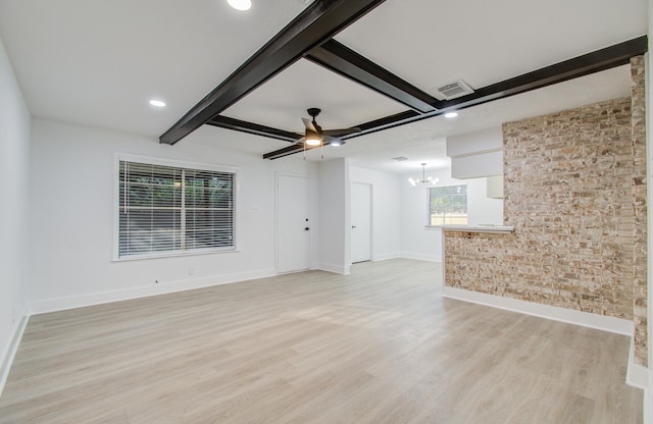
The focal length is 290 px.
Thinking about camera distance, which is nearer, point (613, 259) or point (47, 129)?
point (613, 259)

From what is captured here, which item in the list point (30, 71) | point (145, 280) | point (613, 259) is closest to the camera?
point (30, 71)

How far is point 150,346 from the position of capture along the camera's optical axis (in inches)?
114

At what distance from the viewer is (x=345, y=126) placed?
14.5ft

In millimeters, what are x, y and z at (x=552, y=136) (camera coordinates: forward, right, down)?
(3611, 2775, -933)

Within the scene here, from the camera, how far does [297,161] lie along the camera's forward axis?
22.1 ft

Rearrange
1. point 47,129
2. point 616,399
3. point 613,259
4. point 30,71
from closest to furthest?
point 616,399 → point 30,71 → point 613,259 → point 47,129

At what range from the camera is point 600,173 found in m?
3.29

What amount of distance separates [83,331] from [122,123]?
2718mm

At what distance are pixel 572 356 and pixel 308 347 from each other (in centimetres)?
239

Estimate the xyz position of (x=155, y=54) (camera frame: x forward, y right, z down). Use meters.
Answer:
(2.38, -1.39, -1.28)

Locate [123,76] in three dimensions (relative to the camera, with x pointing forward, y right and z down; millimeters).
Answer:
(2754, -1897, -1266)

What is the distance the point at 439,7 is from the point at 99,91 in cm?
331

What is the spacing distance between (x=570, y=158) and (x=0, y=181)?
18.2 ft

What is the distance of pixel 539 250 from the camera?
3682 mm

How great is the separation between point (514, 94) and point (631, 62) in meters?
0.82

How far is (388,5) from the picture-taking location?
6.06ft

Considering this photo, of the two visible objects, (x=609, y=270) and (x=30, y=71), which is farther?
(x=609, y=270)

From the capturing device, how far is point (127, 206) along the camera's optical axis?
4.57 m

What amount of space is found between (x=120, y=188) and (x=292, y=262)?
11.6 feet

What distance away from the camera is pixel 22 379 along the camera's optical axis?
2299mm

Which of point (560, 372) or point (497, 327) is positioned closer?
point (560, 372)

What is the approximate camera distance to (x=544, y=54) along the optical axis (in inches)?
94.7
